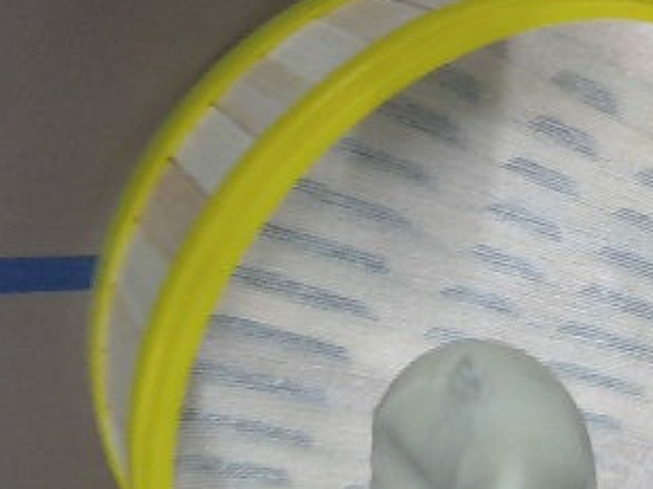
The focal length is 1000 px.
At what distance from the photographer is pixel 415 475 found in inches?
6.35

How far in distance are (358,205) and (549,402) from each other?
0.424 feet

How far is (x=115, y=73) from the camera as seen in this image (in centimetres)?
26.5

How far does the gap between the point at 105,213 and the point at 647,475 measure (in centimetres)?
21.8

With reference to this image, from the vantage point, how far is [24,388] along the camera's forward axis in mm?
292

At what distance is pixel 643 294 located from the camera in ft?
1.092

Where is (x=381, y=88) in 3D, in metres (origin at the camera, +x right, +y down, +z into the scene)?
(0.012, -0.035, 0.222)

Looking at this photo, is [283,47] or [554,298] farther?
[554,298]

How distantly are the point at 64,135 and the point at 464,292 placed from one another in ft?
0.410

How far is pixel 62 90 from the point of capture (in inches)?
10.32

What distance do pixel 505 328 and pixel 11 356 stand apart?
0.480 ft

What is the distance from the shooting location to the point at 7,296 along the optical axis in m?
0.279

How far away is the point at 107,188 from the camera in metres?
0.277

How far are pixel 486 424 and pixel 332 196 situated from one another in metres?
0.130

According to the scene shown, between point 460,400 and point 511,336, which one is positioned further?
point 511,336

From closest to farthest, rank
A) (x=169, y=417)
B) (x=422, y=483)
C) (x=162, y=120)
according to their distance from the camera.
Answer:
(x=422, y=483)
(x=169, y=417)
(x=162, y=120)

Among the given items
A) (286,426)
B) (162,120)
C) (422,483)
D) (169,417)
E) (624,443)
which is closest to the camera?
(422,483)

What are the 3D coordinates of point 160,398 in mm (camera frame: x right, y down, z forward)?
(-38, 36, 239)

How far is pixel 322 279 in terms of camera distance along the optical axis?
286 millimetres

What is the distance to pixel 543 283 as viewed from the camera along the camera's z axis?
1.039ft

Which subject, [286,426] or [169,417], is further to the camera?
[286,426]

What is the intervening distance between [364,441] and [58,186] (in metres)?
0.119

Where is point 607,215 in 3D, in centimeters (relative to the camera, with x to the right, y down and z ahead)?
(9.0, -0.9, 31.4)
